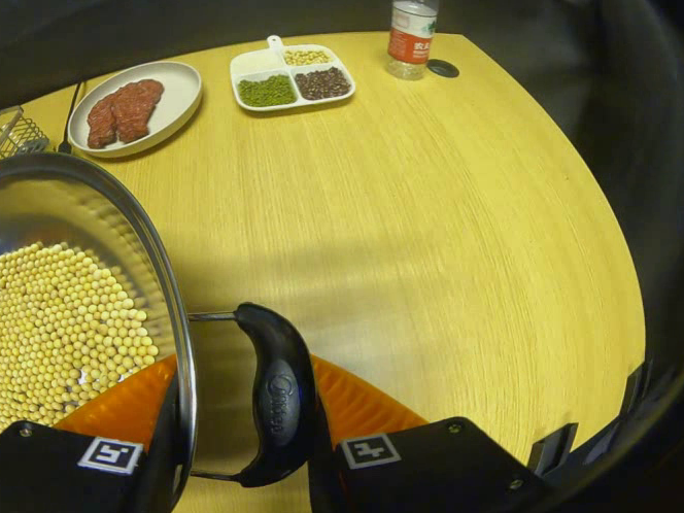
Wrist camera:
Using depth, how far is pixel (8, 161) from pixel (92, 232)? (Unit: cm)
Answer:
approx. 7.8 cm
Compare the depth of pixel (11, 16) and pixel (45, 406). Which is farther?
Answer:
pixel (11, 16)
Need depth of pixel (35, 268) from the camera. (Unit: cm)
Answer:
approx. 15.0 cm
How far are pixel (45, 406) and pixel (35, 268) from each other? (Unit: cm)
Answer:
approx. 10.9 cm
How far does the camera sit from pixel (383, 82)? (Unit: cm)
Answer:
approx. 40.9 cm
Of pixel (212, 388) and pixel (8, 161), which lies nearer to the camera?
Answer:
pixel (8, 161)
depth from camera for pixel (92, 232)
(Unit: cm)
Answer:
approx. 14.7 cm
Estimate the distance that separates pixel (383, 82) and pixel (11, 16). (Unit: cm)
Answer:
approx. 60.9 cm
